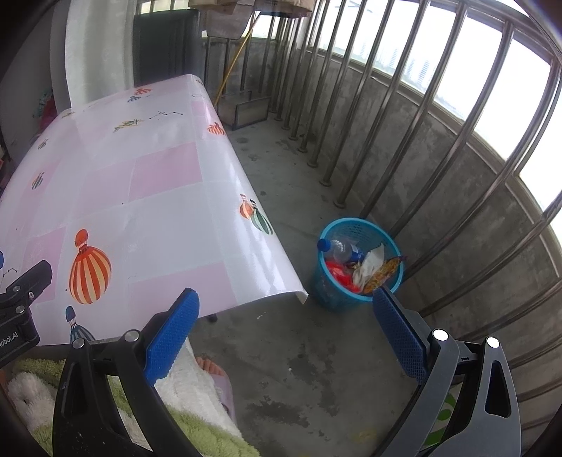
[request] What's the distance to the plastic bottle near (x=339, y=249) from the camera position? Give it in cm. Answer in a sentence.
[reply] From the lens, the plastic bottle near (x=339, y=249) is about 51.8 cm away.
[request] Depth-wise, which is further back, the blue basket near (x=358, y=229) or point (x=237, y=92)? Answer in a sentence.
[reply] Comparing point (x=237, y=92) and the blue basket near (x=358, y=229), the more distant object is point (x=237, y=92).
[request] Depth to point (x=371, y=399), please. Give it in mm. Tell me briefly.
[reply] Point (x=371, y=399) is at a depth of 466 mm.
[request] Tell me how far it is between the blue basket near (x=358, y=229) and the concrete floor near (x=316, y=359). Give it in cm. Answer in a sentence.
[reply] Measured point to point, the blue basket near (x=358, y=229) and the concrete floor near (x=316, y=359) are 39.0 cm apart.
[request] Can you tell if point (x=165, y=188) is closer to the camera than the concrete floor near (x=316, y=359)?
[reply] yes
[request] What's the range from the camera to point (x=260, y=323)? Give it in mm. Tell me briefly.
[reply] Point (x=260, y=323) appears at a camera distance of 566 mm.
